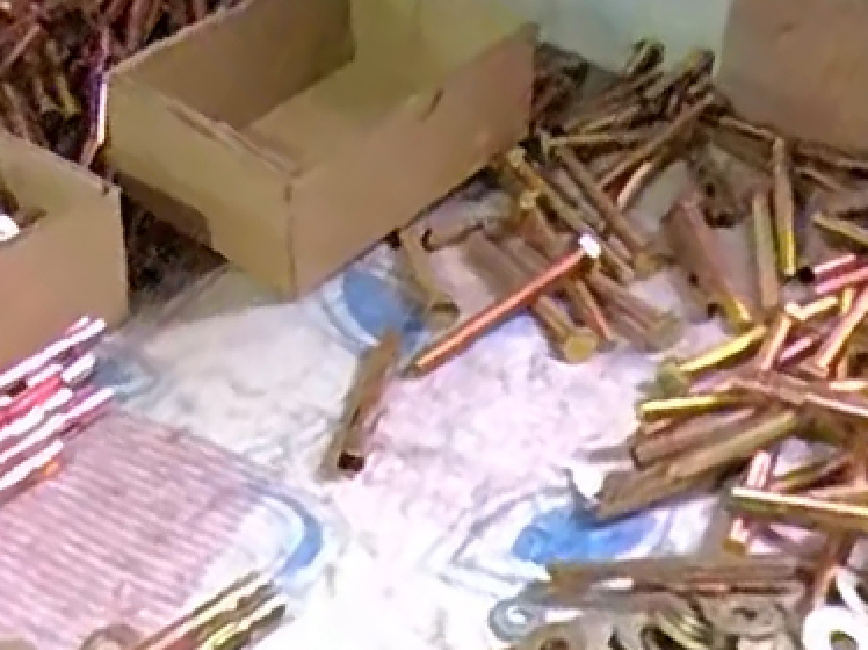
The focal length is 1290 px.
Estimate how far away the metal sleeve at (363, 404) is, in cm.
53.8
